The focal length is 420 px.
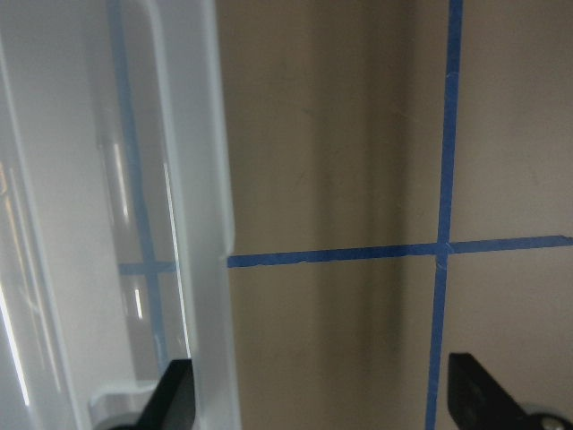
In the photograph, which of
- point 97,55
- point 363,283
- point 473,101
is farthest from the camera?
point 363,283

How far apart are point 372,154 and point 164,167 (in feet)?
0.517

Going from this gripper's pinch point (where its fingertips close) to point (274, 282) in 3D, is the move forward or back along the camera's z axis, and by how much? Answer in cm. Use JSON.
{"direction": "forward", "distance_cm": 18.1}

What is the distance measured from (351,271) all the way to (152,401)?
0.798 ft

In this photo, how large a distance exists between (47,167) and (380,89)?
0.818 ft

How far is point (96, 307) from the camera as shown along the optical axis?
33.5 cm

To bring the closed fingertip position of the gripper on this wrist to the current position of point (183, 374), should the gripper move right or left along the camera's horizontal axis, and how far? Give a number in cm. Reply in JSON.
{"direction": "left", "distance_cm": 4.5}

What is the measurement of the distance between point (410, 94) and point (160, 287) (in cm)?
24.4

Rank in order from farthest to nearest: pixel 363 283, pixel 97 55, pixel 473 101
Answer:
pixel 363 283, pixel 473 101, pixel 97 55

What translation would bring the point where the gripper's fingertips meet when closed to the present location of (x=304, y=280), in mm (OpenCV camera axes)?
(2, -4, 182)

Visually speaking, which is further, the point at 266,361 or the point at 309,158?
the point at 266,361

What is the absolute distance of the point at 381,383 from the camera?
0.374 m

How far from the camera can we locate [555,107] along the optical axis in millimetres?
318

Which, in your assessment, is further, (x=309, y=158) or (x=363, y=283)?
(x=363, y=283)

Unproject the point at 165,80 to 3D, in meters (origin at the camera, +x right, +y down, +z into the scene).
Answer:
(-0.087, -0.095, 0.294)

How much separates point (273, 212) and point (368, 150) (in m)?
0.087

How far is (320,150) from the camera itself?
31.5 centimetres

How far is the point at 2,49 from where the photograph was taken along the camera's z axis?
281 millimetres

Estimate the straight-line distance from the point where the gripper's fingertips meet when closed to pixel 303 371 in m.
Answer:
0.220

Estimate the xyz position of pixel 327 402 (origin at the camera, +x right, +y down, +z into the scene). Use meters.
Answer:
(0.035, 0.169, 0.376)

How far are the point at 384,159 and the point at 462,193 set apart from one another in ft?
0.232

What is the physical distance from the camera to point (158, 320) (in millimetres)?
343

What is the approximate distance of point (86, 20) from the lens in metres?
0.281

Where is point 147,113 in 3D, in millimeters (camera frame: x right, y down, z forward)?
(-101, -73, 299)

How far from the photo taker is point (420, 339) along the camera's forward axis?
1.196ft

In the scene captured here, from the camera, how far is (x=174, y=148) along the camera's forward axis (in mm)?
307

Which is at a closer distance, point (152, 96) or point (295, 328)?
point (152, 96)
